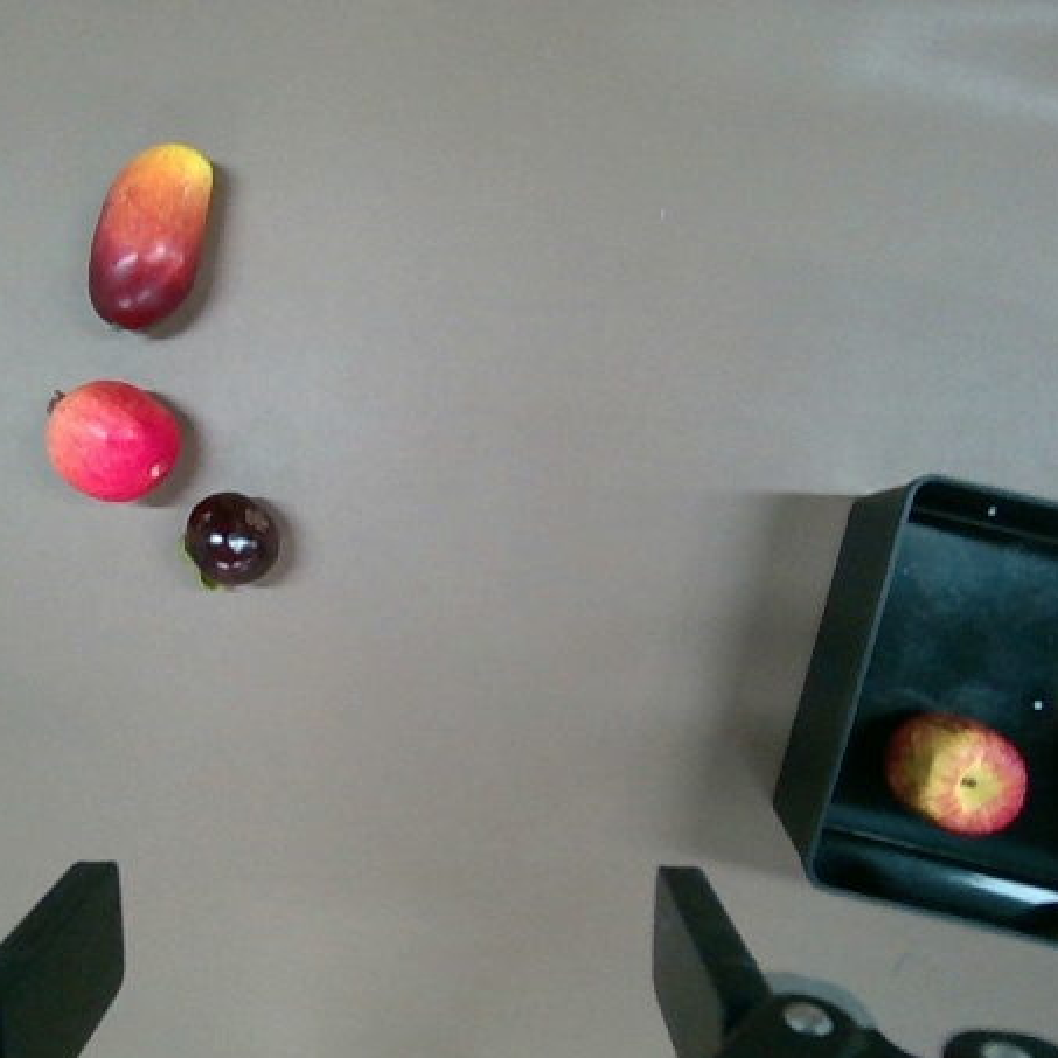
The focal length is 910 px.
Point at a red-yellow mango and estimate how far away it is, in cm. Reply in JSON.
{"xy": [148, 232], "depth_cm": 55.7}
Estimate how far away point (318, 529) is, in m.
0.62
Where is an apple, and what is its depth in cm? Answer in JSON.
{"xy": [958, 771], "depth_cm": 53.3}
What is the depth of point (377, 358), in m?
0.60
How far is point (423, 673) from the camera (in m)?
0.62
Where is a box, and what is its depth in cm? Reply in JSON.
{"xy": [979, 601], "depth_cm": 58.9}
